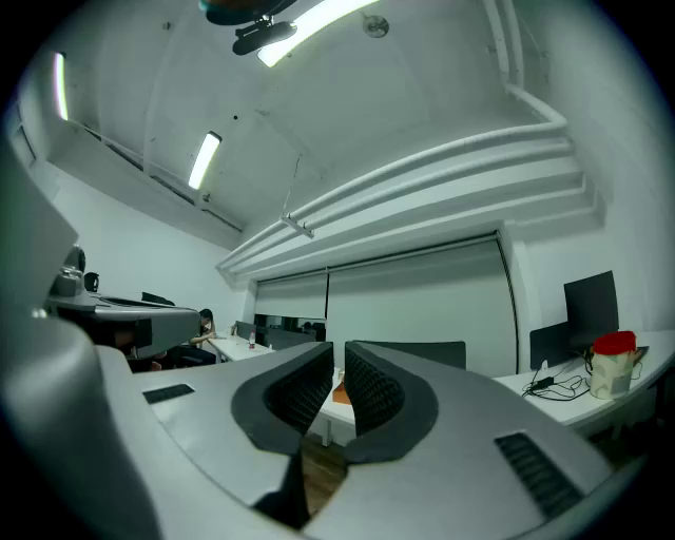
For point (448, 289) versus the orange box at (341, 394), the deeper object is point (448, 289).
The camera's distance to point (470, 338) comes out to 0.93 m.
The depth of point (400, 146) is 1.59 m.
A straight line from point (325, 227) to the orange box at (341, 394) would be 1.57 m long.
Point (470, 288) is at a depth of 1.03 m.
The distance from the camera to point (310, 262) is 1.93 m.
